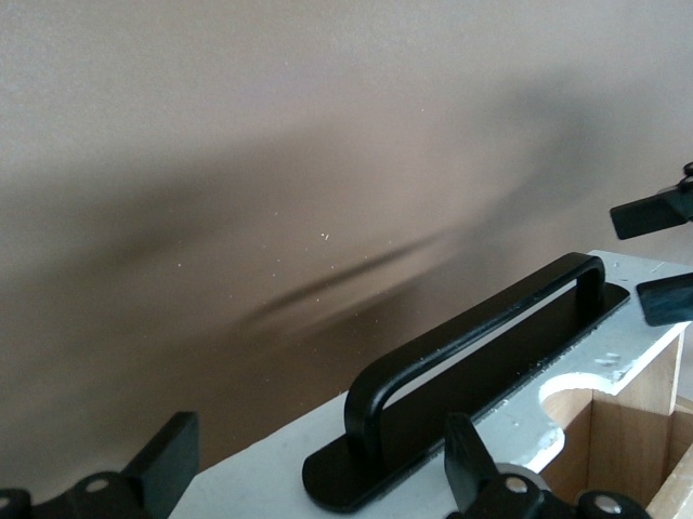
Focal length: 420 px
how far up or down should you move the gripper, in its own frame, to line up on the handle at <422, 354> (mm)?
Offset is 25 mm up.
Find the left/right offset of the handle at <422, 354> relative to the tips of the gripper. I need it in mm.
Approximately 40 mm to the right.
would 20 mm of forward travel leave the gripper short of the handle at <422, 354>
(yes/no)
No.
